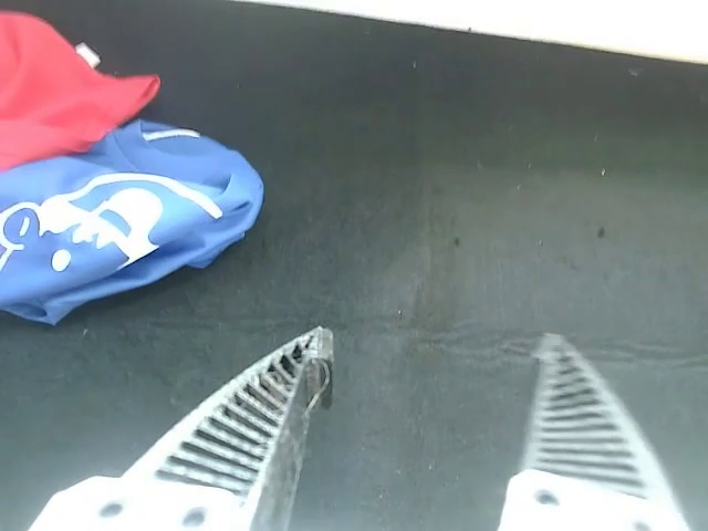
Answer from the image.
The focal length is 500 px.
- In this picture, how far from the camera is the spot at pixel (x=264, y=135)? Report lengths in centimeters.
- 38.0 cm
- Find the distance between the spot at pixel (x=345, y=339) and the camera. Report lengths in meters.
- 0.317 m
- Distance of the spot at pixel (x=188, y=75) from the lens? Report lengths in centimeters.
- 39.8 cm
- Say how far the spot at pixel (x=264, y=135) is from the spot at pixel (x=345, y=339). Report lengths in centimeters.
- 16.9 cm
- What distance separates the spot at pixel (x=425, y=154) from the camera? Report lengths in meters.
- 0.389 m
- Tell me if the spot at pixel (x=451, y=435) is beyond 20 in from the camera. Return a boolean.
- false
